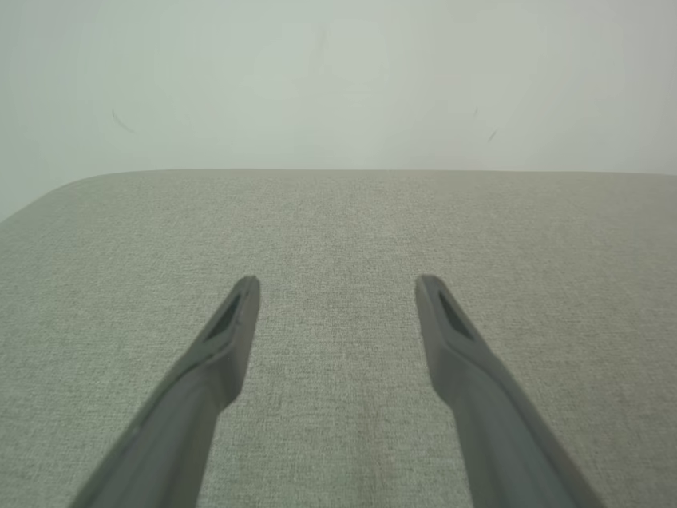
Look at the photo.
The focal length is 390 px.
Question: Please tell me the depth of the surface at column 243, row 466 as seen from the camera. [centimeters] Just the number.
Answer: 17.1

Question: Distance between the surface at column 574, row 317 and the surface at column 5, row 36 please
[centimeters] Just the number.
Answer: 81.2

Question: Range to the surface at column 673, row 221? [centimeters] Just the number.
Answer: 34.1

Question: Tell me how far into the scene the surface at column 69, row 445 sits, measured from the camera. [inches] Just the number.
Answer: 7.0

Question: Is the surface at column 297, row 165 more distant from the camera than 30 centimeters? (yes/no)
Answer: Yes

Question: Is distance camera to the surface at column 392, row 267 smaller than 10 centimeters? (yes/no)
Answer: No

